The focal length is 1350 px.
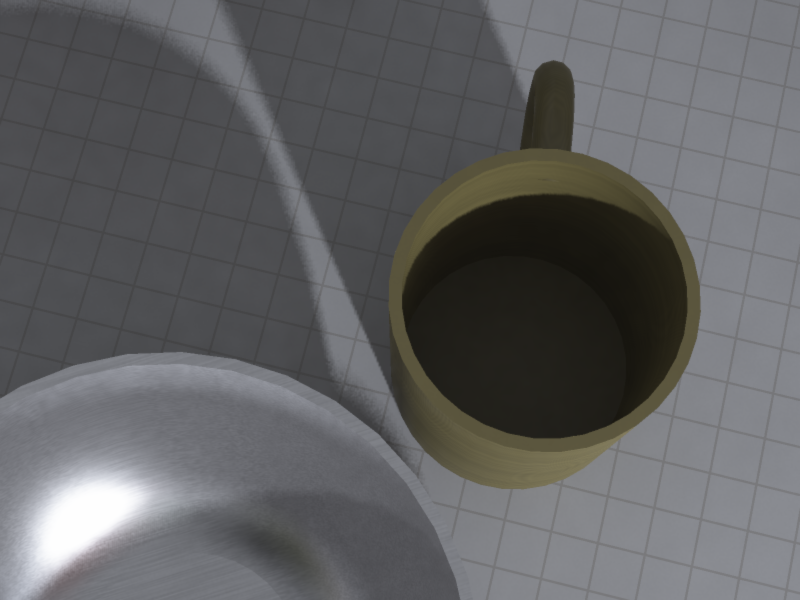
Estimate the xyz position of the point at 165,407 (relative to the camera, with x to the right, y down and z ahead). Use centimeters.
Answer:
(-6.2, 2.9, 35.7)

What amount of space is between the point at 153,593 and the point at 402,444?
0.268 ft

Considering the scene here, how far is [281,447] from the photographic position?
1.188 feet

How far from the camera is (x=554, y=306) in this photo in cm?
39.6

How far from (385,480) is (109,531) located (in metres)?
0.088

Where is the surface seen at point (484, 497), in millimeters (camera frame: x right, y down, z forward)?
(24, 57, 387)

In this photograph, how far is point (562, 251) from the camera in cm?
38.4

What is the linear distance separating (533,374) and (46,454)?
0.138 m

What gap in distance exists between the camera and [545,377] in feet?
1.283

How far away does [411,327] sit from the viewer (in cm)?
39.5

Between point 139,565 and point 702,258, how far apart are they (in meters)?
0.187

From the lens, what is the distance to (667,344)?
0.327m

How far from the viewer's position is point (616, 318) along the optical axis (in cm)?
39.2

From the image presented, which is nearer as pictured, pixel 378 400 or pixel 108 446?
pixel 108 446

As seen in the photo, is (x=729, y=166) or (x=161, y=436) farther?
(x=729, y=166)

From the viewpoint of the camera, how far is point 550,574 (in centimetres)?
38.2

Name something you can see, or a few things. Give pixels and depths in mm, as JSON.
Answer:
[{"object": "mug", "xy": [538, 306], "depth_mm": 396}]
